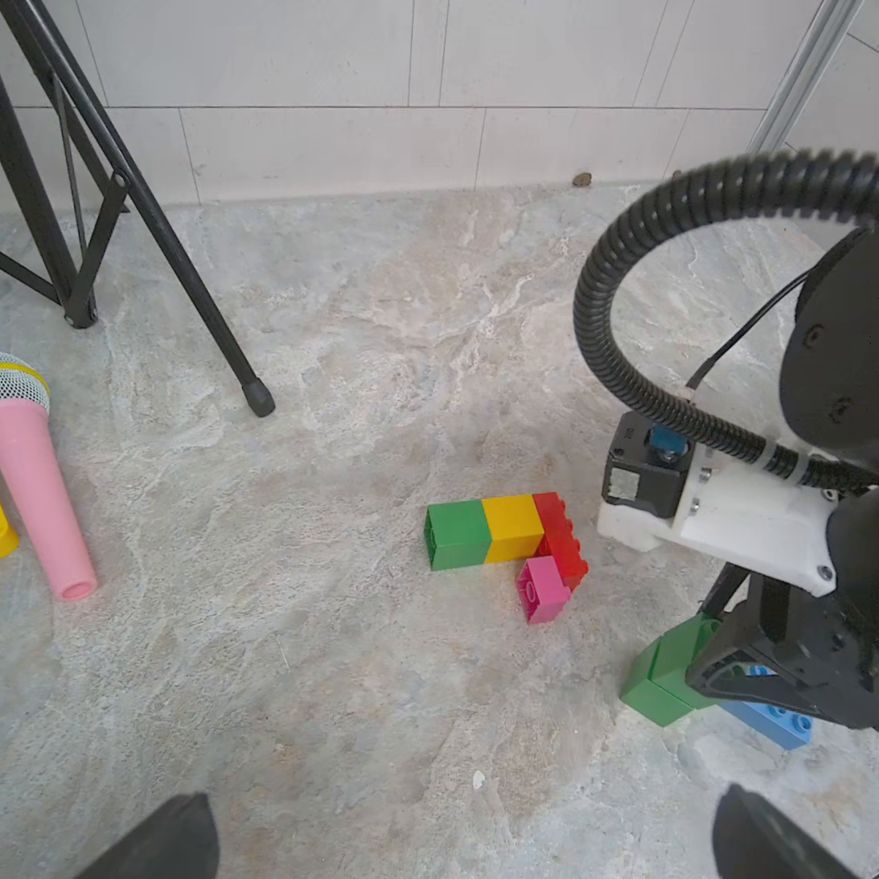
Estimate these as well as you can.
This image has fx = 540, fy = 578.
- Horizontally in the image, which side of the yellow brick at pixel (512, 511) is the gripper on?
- left
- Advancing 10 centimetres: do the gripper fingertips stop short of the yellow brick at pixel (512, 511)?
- yep
